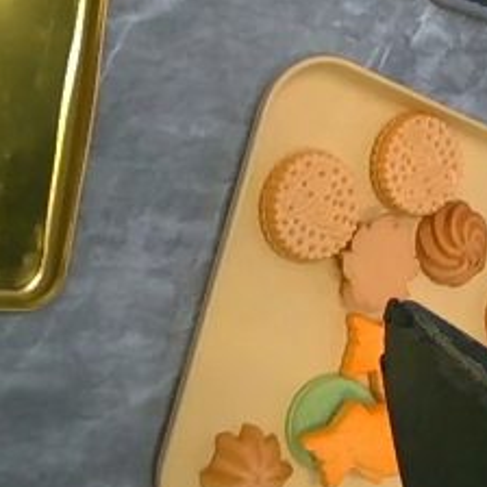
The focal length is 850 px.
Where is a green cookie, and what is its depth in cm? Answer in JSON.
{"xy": [327, 392], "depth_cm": 38.3}
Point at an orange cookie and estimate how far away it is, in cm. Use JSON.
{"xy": [307, 205], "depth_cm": 36.9}
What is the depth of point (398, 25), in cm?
40.4
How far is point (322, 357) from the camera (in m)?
0.388
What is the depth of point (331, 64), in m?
0.375
